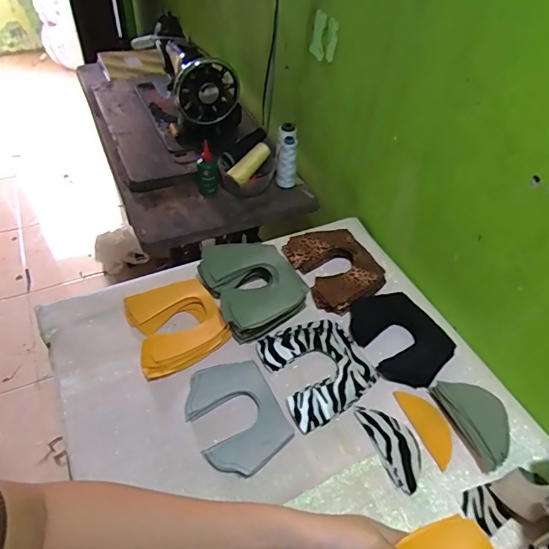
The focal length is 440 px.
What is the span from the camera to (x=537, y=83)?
0.499 metres

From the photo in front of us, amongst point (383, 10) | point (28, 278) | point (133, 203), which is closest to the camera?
point (383, 10)

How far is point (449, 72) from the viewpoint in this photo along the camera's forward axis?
605mm

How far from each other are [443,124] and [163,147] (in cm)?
62.9

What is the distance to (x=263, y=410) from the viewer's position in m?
0.615

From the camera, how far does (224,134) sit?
1013 millimetres

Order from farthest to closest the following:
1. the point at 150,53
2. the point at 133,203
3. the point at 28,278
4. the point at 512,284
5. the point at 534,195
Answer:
the point at 28,278 → the point at 150,53 → the point at 133,203 → the point at 512,284 → the point at 534,195

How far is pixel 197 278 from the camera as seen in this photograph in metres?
0.755

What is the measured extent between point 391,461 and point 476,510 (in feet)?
0.358

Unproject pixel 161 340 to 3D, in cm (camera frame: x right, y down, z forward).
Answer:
(-17.5, 10.2, 68.6)

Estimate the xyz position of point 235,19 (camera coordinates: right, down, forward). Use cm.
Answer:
(-10.7, -69.9, 119.0)

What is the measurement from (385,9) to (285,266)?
432 mm

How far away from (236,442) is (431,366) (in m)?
0.310

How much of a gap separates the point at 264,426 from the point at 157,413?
0.148m

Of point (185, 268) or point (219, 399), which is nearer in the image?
point (219, 399)

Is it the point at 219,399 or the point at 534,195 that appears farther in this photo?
the point at 219,399

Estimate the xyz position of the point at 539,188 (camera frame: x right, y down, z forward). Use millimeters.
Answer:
(319, -104, 527)

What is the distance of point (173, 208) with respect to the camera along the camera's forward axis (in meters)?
0.910

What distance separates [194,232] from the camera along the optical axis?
0.877m

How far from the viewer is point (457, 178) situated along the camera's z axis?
643mm

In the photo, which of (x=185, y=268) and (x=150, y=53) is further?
(x=150, y=53)

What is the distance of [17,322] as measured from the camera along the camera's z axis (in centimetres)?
150.9

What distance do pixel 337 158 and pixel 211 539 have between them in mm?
760
